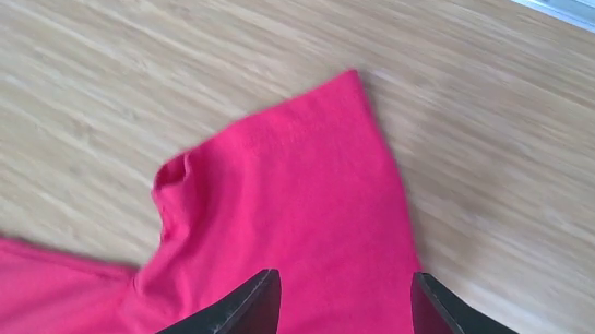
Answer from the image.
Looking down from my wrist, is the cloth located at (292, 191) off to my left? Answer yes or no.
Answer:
yes
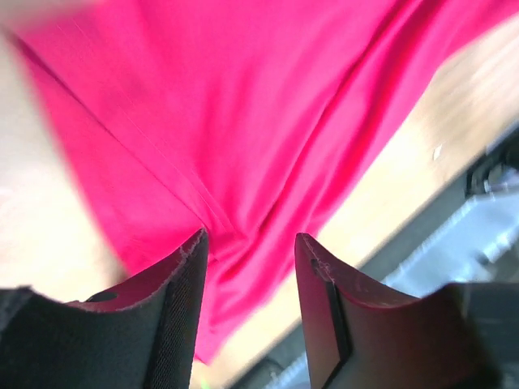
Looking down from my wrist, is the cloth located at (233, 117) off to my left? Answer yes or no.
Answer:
yes
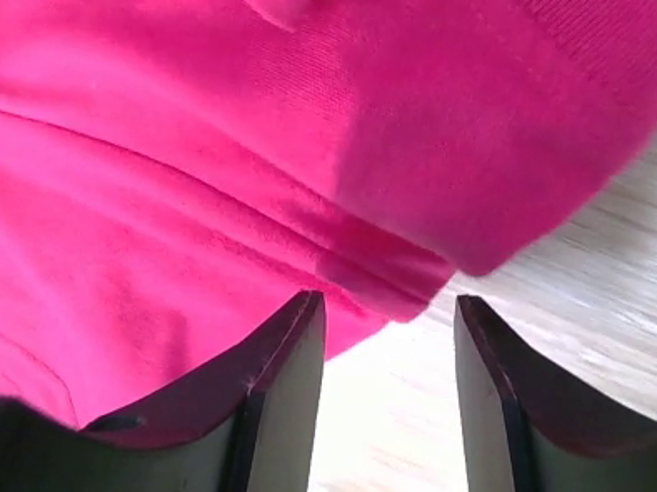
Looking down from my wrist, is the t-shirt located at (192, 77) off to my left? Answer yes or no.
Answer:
yes
